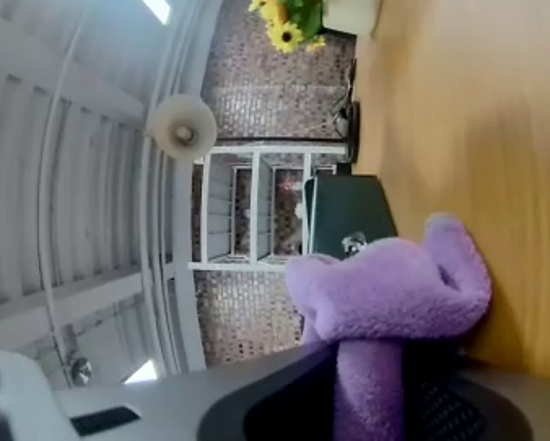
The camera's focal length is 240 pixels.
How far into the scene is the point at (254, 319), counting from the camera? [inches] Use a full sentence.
The z-distance from the camera to the point at (254, 319) is 110.1 inches.
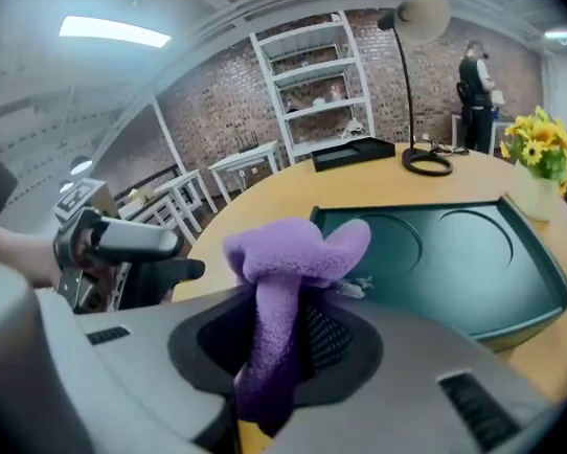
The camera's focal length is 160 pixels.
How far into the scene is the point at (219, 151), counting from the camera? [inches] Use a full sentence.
The z-distance from the camera to the point at (219, 151) is 94.9 inches.
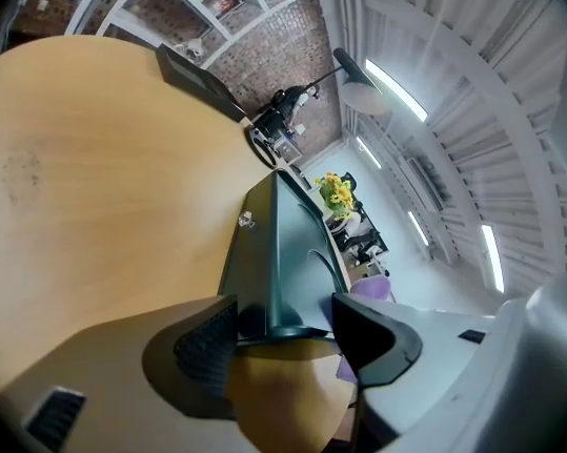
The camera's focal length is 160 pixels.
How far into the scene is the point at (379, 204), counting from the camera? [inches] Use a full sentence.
The z-distance from the camera to the point at (379, 204) is 178.3 inches.
